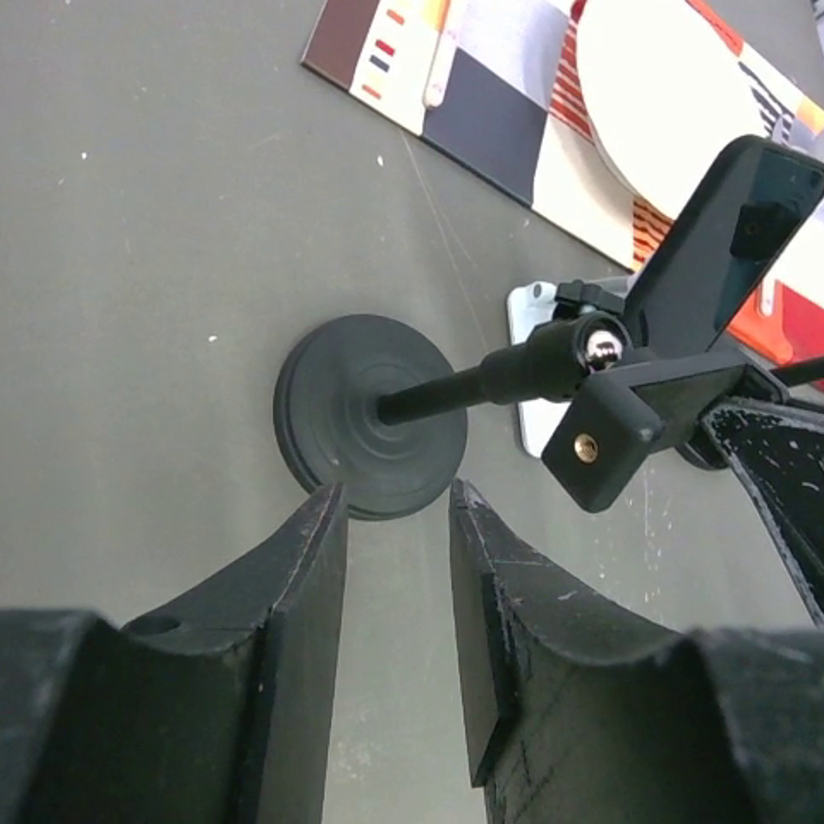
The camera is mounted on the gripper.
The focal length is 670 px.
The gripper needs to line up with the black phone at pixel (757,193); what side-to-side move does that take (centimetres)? The lateral shift required before the jaws line up with the black phone at pixel (757,193) is 16.6 cm right.
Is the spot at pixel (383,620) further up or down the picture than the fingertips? In the picture, the spot at pixel (383,620) appears further down.
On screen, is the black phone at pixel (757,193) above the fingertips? Yes.
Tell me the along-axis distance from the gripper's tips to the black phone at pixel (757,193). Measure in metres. The gripper's remaining advance to be level with the black phone at pixel (757,193) is 0.195 m.
